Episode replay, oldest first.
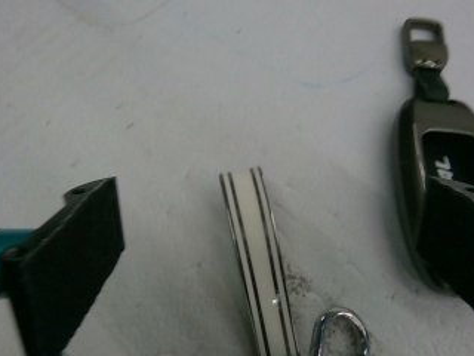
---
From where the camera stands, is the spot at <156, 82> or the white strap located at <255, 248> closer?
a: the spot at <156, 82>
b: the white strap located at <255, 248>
b

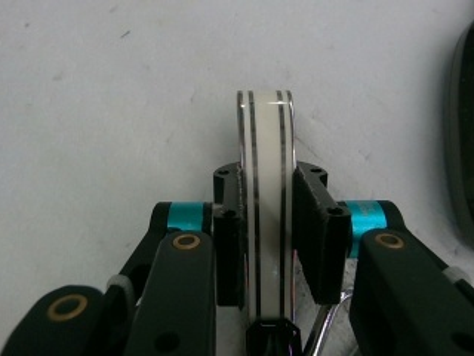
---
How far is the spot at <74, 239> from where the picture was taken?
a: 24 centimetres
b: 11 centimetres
b

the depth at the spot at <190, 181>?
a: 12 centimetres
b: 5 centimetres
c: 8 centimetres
a

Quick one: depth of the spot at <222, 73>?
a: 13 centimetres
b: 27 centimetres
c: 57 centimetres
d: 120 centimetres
a

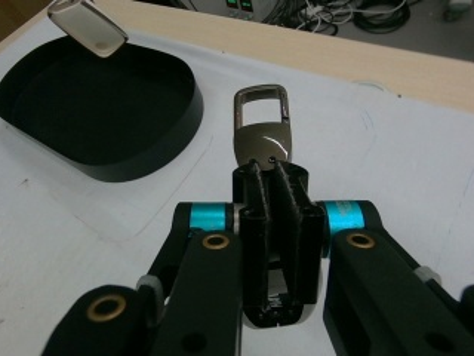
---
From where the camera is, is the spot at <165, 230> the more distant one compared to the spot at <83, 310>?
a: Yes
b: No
a

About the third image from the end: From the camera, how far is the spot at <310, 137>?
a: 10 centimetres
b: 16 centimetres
b

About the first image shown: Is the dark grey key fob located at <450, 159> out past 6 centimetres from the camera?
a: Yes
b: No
a

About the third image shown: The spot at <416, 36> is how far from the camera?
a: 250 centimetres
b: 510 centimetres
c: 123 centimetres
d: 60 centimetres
c

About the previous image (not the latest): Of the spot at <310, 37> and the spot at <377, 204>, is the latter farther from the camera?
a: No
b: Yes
a

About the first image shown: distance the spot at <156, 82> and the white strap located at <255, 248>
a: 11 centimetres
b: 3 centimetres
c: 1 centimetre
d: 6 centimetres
a

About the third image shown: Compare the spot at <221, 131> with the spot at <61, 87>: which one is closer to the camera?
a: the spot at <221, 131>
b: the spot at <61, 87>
a

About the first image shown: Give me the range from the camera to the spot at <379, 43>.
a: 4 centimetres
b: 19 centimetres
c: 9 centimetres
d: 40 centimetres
b

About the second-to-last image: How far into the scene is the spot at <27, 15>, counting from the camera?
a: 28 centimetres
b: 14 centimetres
b

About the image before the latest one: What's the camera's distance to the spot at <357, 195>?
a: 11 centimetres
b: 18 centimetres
a

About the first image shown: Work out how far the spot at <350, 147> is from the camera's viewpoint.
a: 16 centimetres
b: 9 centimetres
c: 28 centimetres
a

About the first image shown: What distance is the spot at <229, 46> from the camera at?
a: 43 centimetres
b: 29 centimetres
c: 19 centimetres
c

